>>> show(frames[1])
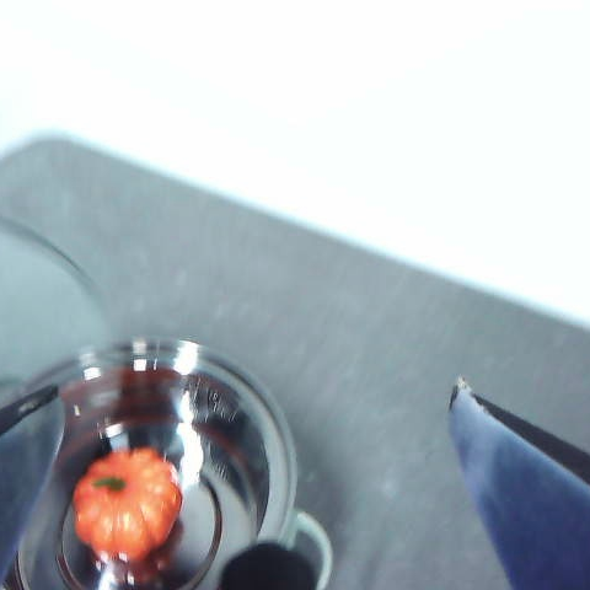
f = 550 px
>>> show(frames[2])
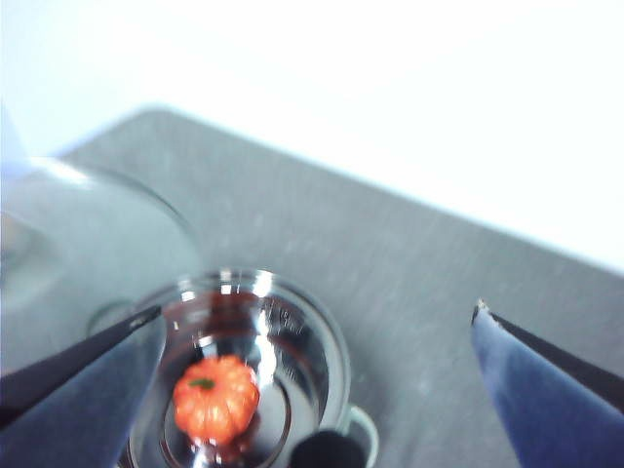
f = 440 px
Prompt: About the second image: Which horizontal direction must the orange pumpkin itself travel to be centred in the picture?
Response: right

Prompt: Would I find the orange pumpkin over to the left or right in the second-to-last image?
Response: left

